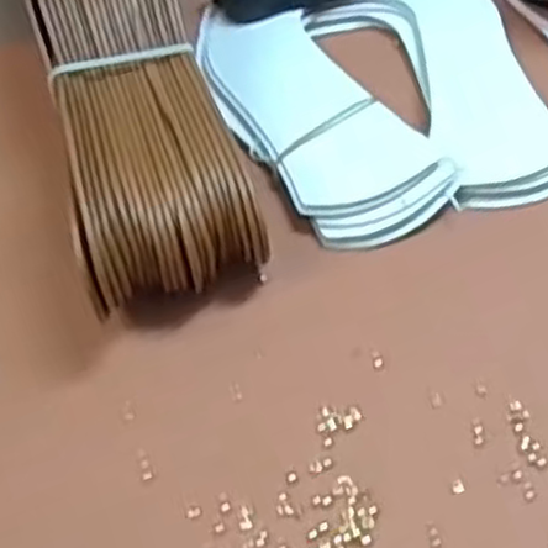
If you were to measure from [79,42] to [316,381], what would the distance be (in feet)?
0.664

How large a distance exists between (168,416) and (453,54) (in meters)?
0.267

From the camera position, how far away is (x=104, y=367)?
1.333ft

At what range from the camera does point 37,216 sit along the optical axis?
0.461m

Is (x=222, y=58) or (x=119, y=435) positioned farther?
(x=222, y=58)

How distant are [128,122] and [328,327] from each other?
13.3cm

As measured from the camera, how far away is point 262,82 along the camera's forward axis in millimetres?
500

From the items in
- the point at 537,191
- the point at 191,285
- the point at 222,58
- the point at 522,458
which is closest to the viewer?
the point at 522,458

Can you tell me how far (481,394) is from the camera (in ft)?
1.264

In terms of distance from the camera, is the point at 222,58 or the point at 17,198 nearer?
the point at 17,198

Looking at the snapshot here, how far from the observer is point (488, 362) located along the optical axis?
0.394 m

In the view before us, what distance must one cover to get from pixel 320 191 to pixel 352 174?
0.019m

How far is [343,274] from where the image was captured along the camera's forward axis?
42.9cm

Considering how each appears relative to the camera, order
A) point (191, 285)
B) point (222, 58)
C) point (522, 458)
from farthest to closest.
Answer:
point (222, 58) > point (191, 285) > point (522, 458)

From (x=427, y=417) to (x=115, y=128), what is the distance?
191mm

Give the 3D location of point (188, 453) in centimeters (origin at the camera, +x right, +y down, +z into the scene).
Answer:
(-3.4, 7.2, 37.7)

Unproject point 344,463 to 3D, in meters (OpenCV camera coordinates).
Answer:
(0.029, 0.077, 0.371)

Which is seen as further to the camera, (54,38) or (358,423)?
(54,38)

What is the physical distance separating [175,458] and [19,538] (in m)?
0.064

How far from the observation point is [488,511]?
35.4cm

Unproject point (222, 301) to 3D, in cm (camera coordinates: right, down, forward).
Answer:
(-2.3, 1.2, 42.4)

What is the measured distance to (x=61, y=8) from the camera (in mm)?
451

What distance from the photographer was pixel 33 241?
448 mm
